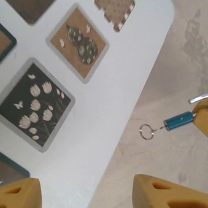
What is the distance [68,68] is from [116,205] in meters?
0.20

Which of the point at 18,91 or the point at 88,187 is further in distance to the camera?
the point at 88,187

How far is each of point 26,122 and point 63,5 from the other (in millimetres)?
76

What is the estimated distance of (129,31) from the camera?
18.7 cm

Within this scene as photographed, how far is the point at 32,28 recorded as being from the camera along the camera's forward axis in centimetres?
12.9

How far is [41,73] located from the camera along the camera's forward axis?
13.1 centimetres

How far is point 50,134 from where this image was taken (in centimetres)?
13.3

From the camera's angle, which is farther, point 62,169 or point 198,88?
point 198,88

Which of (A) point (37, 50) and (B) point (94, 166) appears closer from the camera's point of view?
(A) point (37, 50)

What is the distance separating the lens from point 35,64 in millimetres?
129

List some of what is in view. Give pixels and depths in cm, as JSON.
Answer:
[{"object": "key", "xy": [146, 132], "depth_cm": 33.3}, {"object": "padlock", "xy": [179, 121], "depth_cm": 22.7}]

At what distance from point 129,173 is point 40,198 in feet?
0.73

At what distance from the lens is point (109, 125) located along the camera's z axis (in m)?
0.17

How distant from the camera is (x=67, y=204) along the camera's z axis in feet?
0.46

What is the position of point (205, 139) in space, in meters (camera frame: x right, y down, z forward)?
(0.184, 0.063, 0.452)

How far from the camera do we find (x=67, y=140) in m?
0.14

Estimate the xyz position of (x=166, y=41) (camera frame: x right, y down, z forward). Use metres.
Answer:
(0.098, -0.099, 0.385)

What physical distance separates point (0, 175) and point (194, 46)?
42.5 cm
